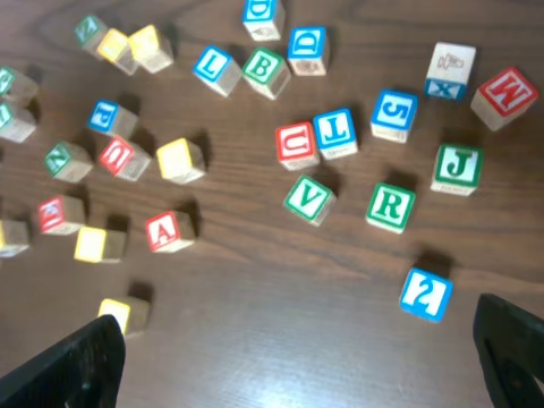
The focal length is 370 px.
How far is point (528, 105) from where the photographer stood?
26.4 cm

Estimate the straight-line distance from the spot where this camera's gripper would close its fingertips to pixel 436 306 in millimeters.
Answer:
198

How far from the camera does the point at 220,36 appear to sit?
384mm

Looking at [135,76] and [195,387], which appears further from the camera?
[135,76]

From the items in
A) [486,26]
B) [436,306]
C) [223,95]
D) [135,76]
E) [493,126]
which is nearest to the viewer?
[436,306]

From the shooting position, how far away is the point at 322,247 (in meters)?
0.316

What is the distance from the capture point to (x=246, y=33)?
37.5 centimetres

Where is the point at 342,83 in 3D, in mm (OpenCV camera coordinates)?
(65, -111, 334)

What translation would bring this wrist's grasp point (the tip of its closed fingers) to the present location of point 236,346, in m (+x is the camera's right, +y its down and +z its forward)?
(-0.035, 0.091, 0.231)

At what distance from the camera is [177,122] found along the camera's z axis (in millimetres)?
383

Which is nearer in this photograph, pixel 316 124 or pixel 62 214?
pixel 316 124

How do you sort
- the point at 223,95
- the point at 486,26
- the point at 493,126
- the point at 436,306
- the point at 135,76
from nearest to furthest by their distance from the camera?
the point at 436,306
the point at 493,126
the point at 486,26
the point at 223,95
the point at 135,76

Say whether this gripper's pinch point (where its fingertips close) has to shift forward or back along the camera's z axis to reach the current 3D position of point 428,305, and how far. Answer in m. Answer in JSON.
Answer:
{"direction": "forward", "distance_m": 0.160}

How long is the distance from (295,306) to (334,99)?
0.619ft

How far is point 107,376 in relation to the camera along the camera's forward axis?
0.294 ft

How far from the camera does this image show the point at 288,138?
309mm

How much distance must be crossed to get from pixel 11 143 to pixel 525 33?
1.811 feet

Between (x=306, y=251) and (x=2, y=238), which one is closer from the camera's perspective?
(x=306, y=251)

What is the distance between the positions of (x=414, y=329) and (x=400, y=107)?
0.174 m

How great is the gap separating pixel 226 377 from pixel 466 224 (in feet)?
0.788

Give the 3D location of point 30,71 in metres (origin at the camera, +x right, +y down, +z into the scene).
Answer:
(-0.300, -0.164, 0.464)

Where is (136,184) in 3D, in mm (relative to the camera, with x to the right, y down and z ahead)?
(-140, -21, 387)

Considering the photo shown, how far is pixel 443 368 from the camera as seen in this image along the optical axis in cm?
27.2

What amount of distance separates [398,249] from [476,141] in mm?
109

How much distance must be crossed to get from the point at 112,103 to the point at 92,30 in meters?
0.095

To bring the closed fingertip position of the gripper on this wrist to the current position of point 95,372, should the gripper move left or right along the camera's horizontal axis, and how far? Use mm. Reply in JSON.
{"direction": "left", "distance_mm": 44}

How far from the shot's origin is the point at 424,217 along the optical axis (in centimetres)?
29.4
